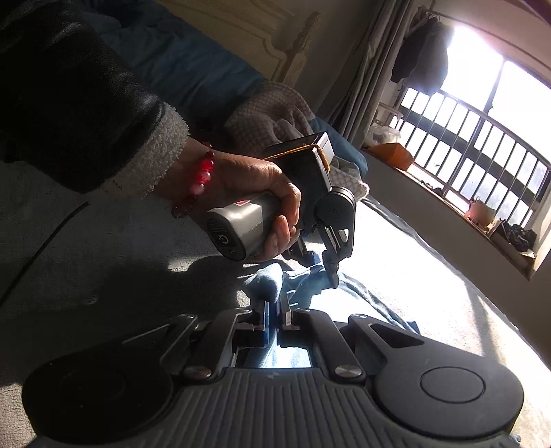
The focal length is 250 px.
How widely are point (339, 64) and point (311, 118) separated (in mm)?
998

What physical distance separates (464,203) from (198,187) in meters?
2.20

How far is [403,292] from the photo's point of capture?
0.41 metres

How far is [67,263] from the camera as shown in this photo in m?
0.19

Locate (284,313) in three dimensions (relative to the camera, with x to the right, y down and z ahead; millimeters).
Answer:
(4, 31, 101)

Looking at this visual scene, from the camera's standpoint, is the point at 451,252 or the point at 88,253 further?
the point at 451,252

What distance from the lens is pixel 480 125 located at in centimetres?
149.2

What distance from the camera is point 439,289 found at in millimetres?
493

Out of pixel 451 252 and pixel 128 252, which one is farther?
pixel 451 252

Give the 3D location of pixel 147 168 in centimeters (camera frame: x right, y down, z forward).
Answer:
(-8.6, -4.6, 15.5)

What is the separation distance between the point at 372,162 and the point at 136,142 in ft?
5.45

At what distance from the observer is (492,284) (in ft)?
3.45

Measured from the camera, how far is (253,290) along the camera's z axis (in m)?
0.12

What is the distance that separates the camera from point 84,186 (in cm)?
14.1

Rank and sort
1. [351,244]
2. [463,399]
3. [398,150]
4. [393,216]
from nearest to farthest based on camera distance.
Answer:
[463,399] < [351,244] < [393,216] < [398,150]

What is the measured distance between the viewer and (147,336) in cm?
6.8

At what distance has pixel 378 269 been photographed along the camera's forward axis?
448 mm

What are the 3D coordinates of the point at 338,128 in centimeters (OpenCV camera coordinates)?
(38.7, -65.9, 142.9)

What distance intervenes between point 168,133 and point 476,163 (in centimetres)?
231.5

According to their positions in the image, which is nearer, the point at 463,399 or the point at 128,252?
the point at 463,399

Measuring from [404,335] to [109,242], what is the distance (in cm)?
27.5

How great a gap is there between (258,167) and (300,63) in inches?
53.03

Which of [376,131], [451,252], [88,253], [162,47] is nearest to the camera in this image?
[88,253]
